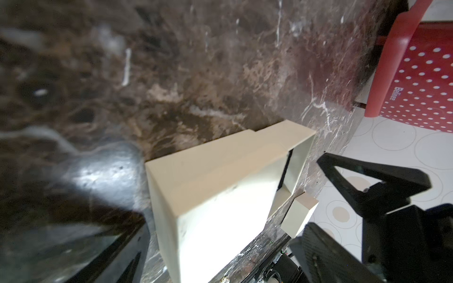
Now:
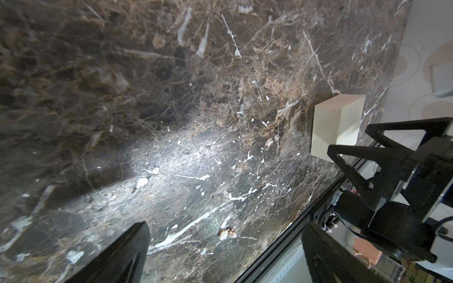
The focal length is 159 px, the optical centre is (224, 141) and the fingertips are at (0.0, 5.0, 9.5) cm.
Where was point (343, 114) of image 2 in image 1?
[309, 213]
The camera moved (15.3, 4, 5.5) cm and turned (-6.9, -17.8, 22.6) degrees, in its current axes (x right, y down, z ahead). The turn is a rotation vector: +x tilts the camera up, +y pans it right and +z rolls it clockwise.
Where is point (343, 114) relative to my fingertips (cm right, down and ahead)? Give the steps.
Match in image 1: (309, 213)
Lens distortion: small
Without the rotation = (309, 213) rotated by (6.9, 17.8, -22.6) degrees = (407, 151)
Disparity in x = 407 − 343 = 64 px
Pixels from centre = 407 − 224 = 183 px
Depth = (focal length × move right − pixels from centre × move ahead) ÷ disparity = (159 × 15.3 − 183 × 5.5) ÷ 64 = (2432.7 − 1006.5) ÷ 64 = 1426.2 ÷ 64 = 22.3 cm
Right of the camera ≈ 16.9 cm
Down from the camera ≈ -3.5 cm
Offset = (right, down, depth) − fingertips = (16.9, -3.5, 22.3) − (0.0, 5.0, 9.5) = (16.9, -8.5, 12.8) cm
Between the fingers? no
